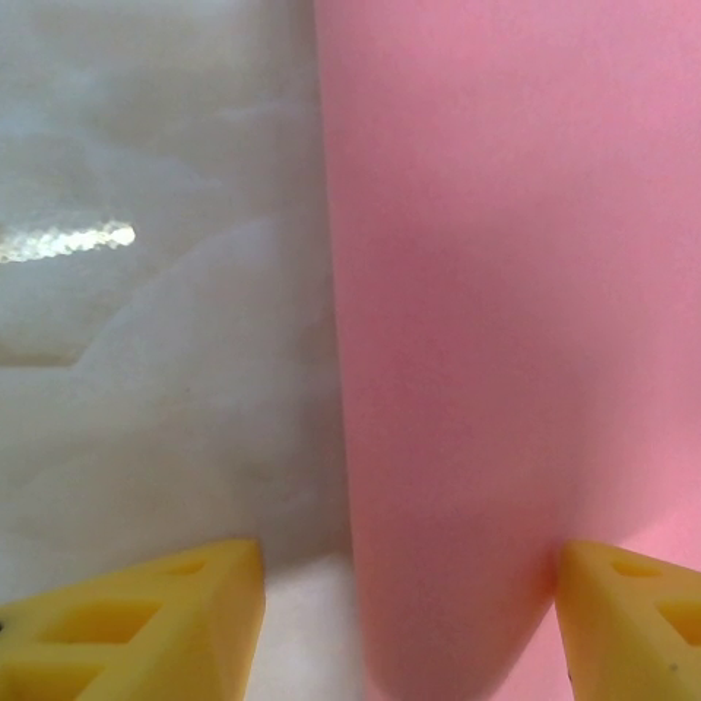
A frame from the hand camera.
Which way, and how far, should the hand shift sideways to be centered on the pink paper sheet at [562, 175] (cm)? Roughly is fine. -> 2 centimetres to the right
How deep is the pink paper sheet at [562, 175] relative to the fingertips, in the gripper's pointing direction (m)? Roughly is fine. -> About 0.02 metres
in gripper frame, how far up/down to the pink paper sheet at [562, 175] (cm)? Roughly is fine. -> 6 centimetres up
